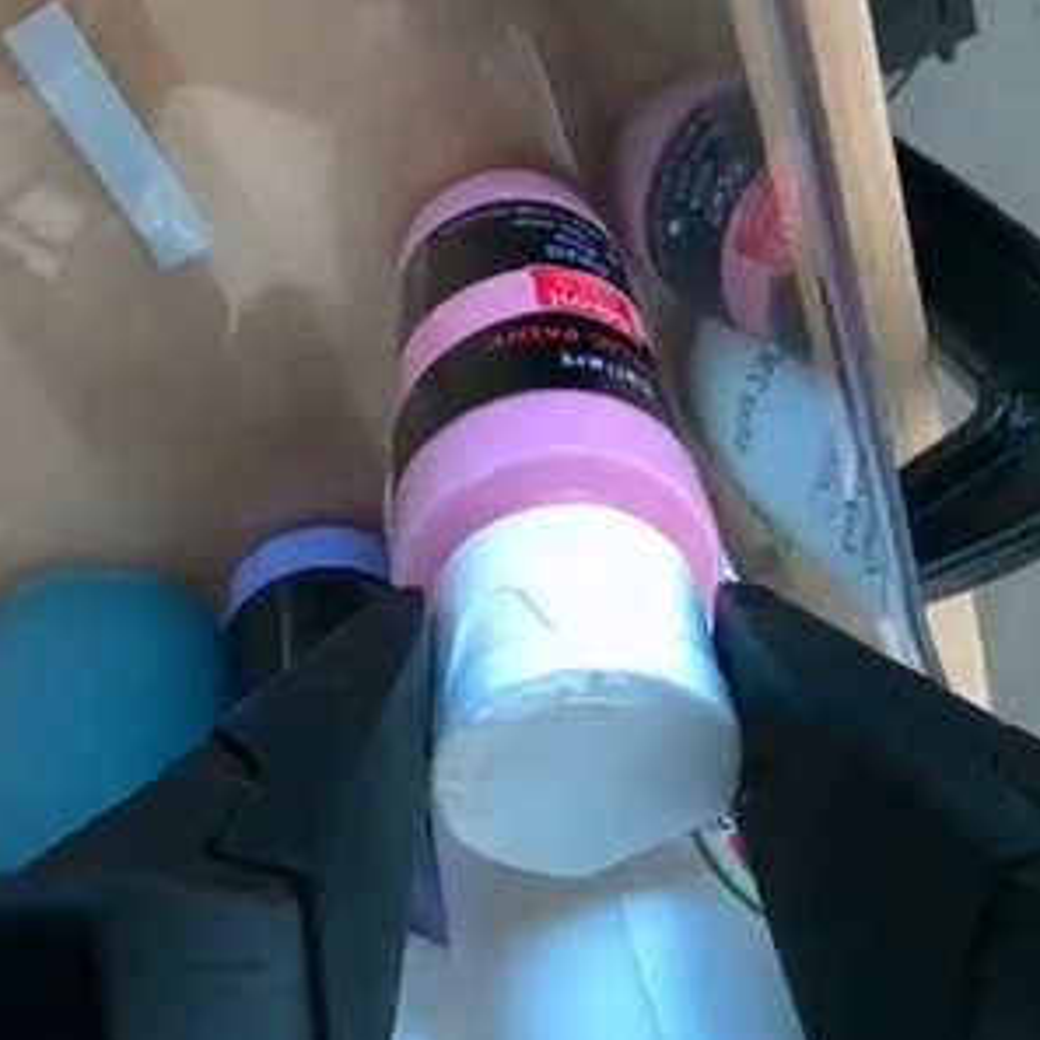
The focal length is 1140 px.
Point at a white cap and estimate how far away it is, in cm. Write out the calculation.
Location: (590, 744)
Opposite edges: (584, 505), (584, 873)
Span in pixels = 873 - 505 = 368 px
True span: about 3.1 cm
Depth = focal length * true span / span in pixels = 1140 * 3.1 / 368 = 9.6 cm
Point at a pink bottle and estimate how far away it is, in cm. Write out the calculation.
Location: (551, 509)
Opposite edges: (392, 549), (703, 494)
Span in pixels = sqrt((703 - 392)^2 + (549 - 494)^2) = 316 px
True span: about 2.9 cm
Depth = focal length * true span / span in pixels = 1140 * 2.9 / 316 = 10.5 cm
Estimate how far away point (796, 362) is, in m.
0.175
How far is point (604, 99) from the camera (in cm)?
16.2
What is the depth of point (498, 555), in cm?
9.7
